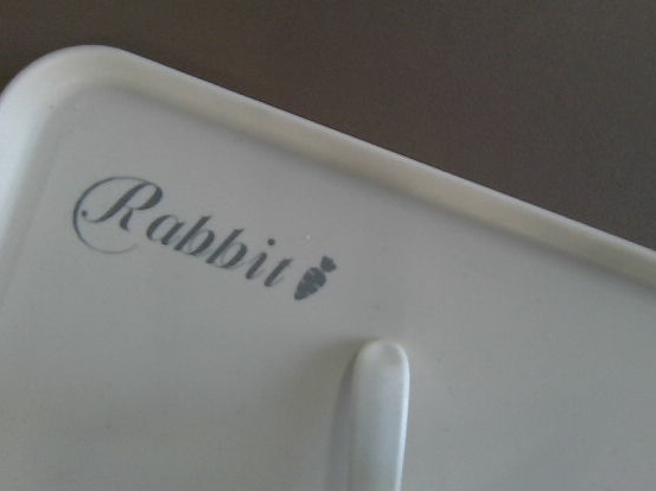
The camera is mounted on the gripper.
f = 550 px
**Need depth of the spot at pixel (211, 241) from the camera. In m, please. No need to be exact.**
0.18 meters.

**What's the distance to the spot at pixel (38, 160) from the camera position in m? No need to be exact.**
0.18 meters.

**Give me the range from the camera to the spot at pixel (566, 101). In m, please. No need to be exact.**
0.17 meters.

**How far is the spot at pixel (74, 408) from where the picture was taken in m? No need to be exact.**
0.19 meters.

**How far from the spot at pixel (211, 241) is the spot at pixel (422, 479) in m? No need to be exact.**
0.10 meters.

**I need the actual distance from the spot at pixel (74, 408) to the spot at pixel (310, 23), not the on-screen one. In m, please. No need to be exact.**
0.15 meters.

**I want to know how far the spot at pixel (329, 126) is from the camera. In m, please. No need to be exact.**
0.18 meters.

